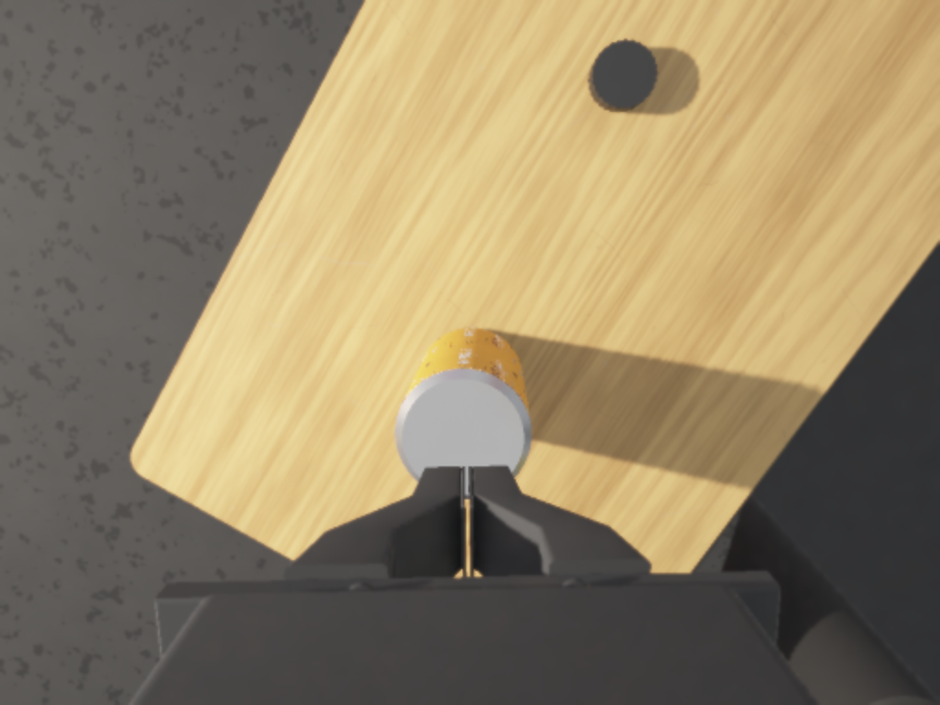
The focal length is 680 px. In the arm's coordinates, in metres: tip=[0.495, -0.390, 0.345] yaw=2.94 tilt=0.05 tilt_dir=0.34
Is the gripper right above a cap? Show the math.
Cap: pixel (623, 76)
Where the gripper would land: (483, 323)
Error right in the picture ~ 0.081 m
Error up in the picture ~ 0.144 m
Picture right, in the arm's axes = (cos(yaw), sin(yaw)) = (cos(2.94), sin(2.94)) = (-0.980, 0.200)
Picture up, in the arm's axes = (-sin(yaw), cos(yaw)) = (-0.200, -0.980)
Move = error right * picture right + error up * picture up = 0.081 * (-0.980, 0.200) + 0.144 * (-0.200, -0.980) = (-0.108, -0.125) m
New position = tip + move = (0.495, -0.390) + (-0.108, -0.125) = (0.387, -0.515) m
Length of the move = sqrt((-0.108)**2 + (-0.125)**2) = 0.165 m
Lined up (within 0.02 m)? 0.165 >= 0.02, so no
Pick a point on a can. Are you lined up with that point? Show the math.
Can: pixel (465, 406)
Where the gripper would land: (483, 323)
Error right in the picture ~ -0.007 m
Error up in the picture ~ -0.019 m
Picture right, in the arm's axes = (cos(yaw), sin(yaw)) = (cos(2.94), sin(2.94)) = (-0.980, 0.200)
Picture up, in the arm's axes = (-sin(yaw), cos(yaw)) = (-0.200, -0.980)
Move = error right * picture right + error up * picture up = -0.007 * (-0.980, 0.200) + (-0.019) * (-0.200, -0.980) = (0.011, 0.017) m
New position = tip + move = (0.495, -0.390) + (0.011, 0.017) = (0.506, -0.373) m
Length of the move = sqrt(0.011**2 + 0.017**2) = 0.02025 m
Lined up (within 0.02 m)? 0.02025 >= 0.02, so no
